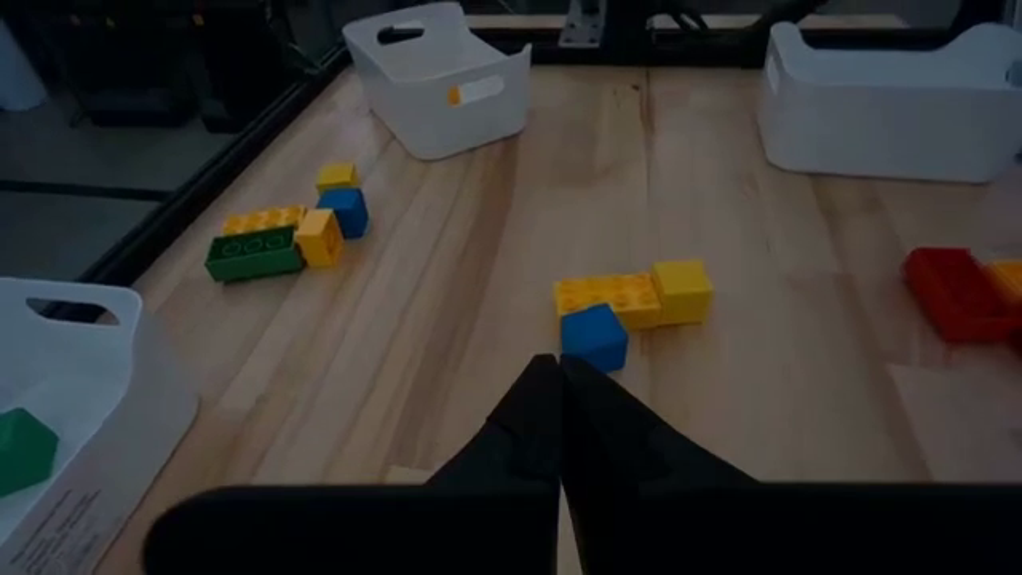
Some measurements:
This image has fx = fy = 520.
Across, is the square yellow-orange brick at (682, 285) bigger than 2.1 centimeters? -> yes
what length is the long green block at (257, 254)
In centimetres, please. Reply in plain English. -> It comes to about 6.9 centimeters.
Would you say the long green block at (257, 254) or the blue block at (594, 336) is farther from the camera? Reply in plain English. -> It's the long green block.
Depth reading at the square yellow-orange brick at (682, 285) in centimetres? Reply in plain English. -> That's 31.8 centimeters.
